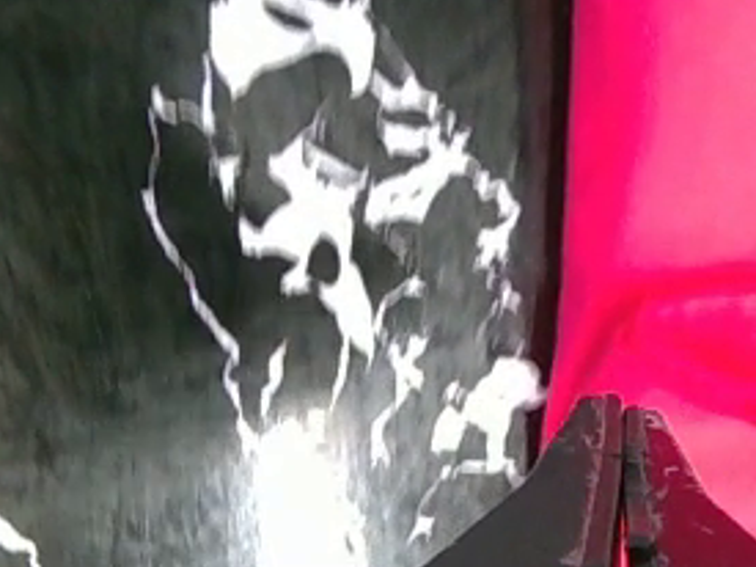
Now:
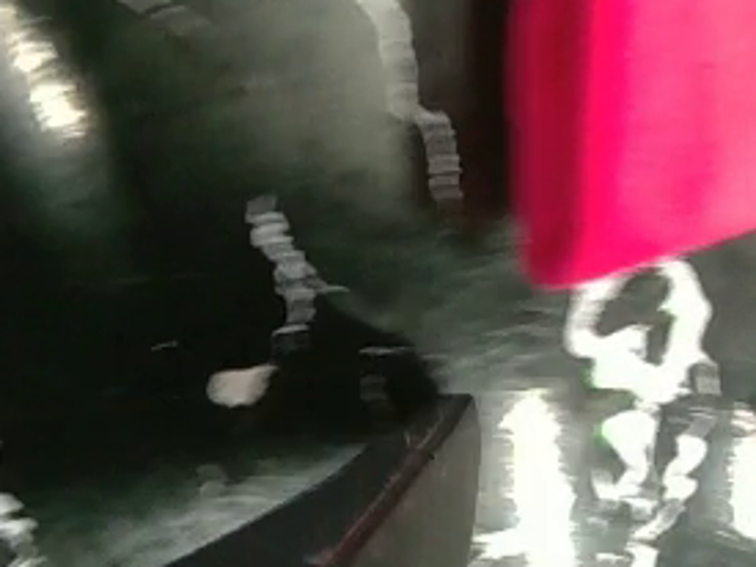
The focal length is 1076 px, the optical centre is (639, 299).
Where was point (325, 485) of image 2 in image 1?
on the gripper
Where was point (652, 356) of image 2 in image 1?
out of view
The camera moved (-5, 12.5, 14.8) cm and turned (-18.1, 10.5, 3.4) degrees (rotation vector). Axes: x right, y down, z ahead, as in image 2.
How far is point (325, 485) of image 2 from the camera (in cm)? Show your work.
Same point in image 1: it moves with the camera, so can't triangulate
Depth ~ 10.8 cm
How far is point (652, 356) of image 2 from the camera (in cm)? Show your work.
Same point in image 1: out of view, so can't triangulate
Depth ~ 17.6 cm
